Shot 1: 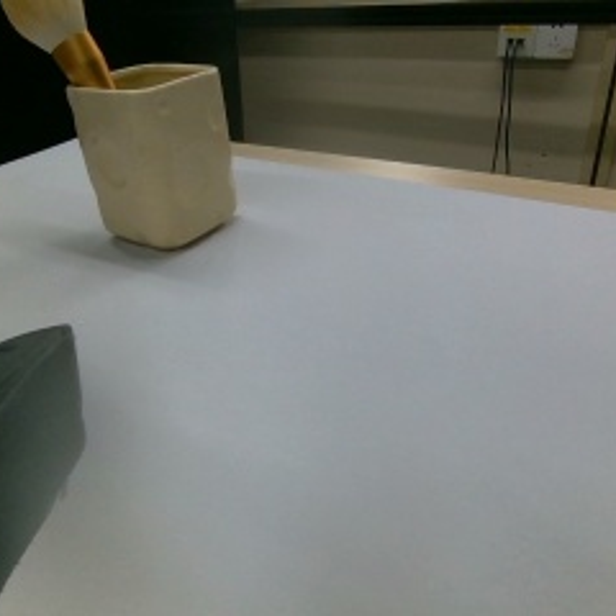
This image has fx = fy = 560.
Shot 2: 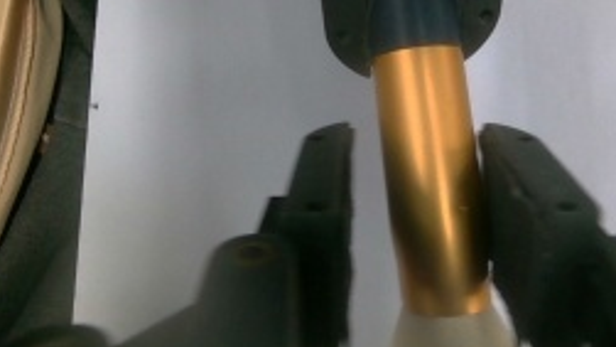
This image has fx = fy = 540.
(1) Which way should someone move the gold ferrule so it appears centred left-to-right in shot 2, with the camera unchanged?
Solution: left
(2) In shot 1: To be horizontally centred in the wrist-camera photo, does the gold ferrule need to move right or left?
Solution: right
